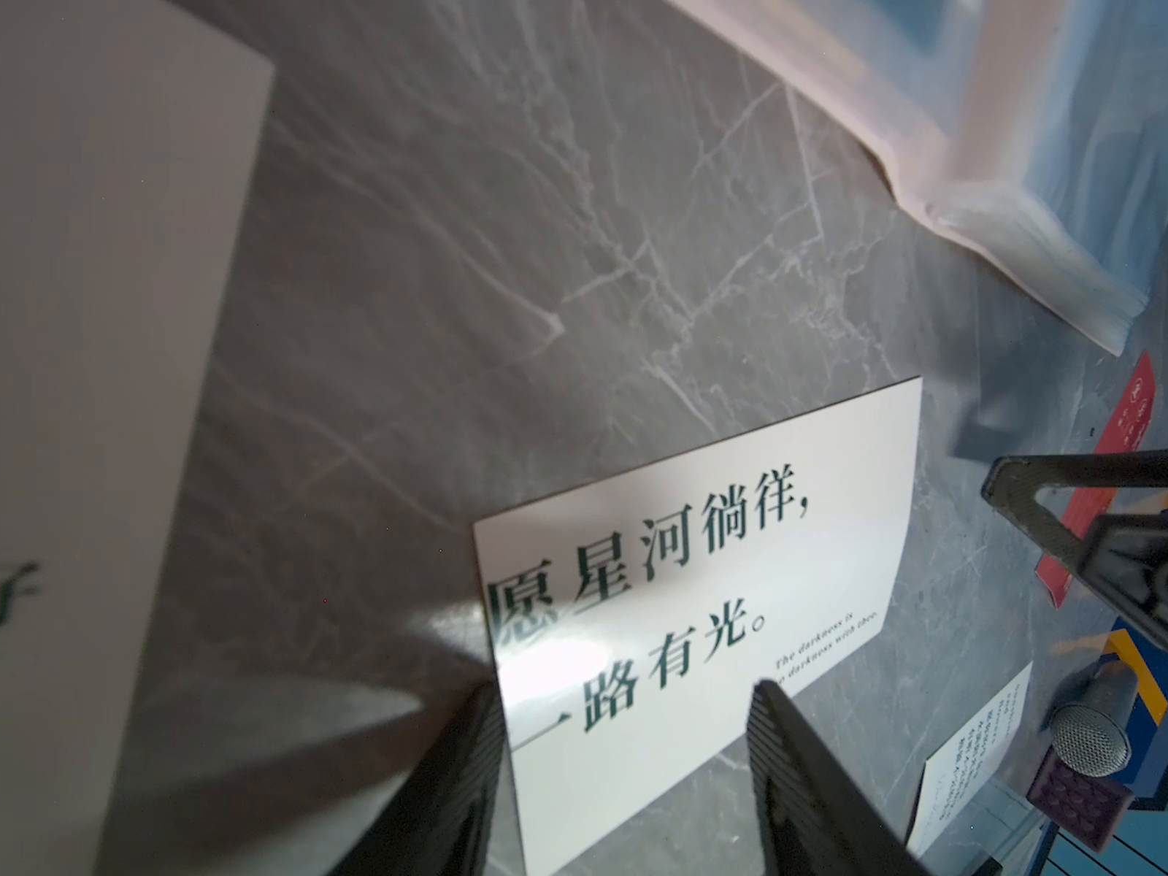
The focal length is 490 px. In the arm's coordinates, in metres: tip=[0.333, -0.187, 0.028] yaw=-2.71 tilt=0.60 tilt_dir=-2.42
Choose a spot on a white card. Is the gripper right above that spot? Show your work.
White card: pixel (739, 549)
Spot straight below the gripper: (589, 654)
Gap right in the image ≈ 0.045 m
Gap up in the image ≈ 0.010 m
Image right, in the arm's axes = (cos(yaw), sin(yaw)) = (cos(-2.71), sin(-2.71)) = (-0.908, -0.418)
Image up, in the arm's axes = (-sin(yaw), cos(yaw)) = (0.418, -0.908)
Move = gap right · image right + gap up · image up = 0.045 · (-0.908, -0.418) + 0.010 · (0.418, -0.908) = (-0.037, -0.028) m
Target = tip + move = (0.333, -0.187) + (-0.037, -0.028) = (0.296, -0.215) m
Length of the move = √((-0.037)² + (-0.028)²) = 0.046 m
Lined up (within 0.02 m)? 0.046 ≥ 0.02, so no
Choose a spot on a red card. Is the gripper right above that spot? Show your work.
Red card: pixel (1123, 433)
Spot straight below the gripper: (589, 654)
Gap right in the image ≈ 0.381 m
Gap up in the image ≈ -0.019 m, ignoring height (the point only appears above the landing spot because of the viewpoint)
Image right, in the arm's axes = (cos(yaw), sin(yaw)) = (cos(-2.71), sin(-2.71)) = (-0.908, -0.418)
Image up, in the arm's axes = (-sin(yaw), cos(yaw)) = (0.418, -0.908)
Move = gap right · image right + gap up · image up = 0.381 · (-0.908, -0.418) + (-0.019) · (0.418, -0.908) = (-0.354, -0.142) m
Target = tip + move = (0.333, -0.187) + (-0.354, -0.142) = (-0.021, -0.329) m
Length of the move = √((-0.354)² + (-0.142)²) = 0.381 m
Lined up (within 0.02 m)? 0.381 ≥ 0.02, so no
